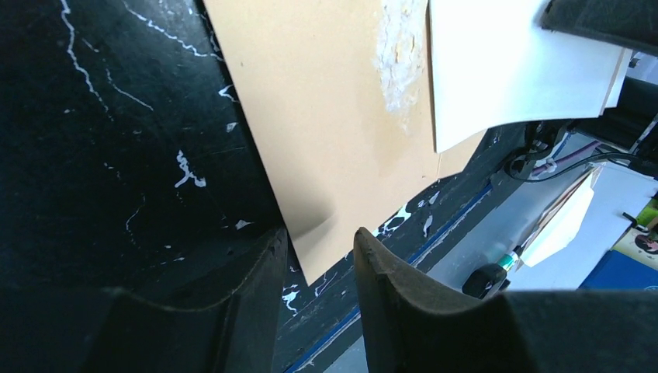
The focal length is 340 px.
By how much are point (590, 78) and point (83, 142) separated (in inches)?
8.40

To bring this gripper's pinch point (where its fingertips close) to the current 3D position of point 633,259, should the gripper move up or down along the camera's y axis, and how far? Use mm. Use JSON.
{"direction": "down", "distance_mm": 418}

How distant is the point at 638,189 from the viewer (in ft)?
7.619

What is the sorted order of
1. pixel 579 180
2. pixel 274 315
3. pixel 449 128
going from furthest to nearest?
pixel 579 180
pixel 449 128
pixel 274 315

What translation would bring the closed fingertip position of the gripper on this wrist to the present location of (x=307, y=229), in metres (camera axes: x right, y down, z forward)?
(-0.005, 0.001, 0.013)

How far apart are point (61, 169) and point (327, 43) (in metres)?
0.084

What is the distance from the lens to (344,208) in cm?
17.3

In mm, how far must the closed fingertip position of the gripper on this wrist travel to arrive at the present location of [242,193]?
41

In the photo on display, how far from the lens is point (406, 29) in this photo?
12.9 cm

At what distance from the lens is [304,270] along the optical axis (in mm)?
181

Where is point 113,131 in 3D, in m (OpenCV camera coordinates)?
(-0.054, -0.015, 0.085)

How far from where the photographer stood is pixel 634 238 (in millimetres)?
2154

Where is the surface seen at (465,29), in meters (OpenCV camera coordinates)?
(0.062, -0.070, 0.145)

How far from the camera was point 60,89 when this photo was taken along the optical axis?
0.074 meters

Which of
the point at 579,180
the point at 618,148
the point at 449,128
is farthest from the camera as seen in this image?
the point at 579,180

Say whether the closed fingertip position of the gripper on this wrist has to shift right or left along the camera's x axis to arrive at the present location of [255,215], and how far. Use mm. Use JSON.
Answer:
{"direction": "left", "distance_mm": 25}

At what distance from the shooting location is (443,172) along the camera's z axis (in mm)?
228

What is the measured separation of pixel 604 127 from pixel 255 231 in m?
0.356

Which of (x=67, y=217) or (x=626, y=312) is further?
(x=67, y=217)

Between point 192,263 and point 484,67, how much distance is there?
6.39 inches

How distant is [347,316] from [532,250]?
608 mm

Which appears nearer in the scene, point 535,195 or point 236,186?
point 236,186

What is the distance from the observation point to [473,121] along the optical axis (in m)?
0.191

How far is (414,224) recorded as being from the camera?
0.248 meters

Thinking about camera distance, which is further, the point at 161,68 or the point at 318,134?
the point at 318,134

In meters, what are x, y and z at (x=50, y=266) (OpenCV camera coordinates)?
(-0.077, 0.022, 0.093)

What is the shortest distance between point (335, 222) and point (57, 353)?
14.8 centimetres
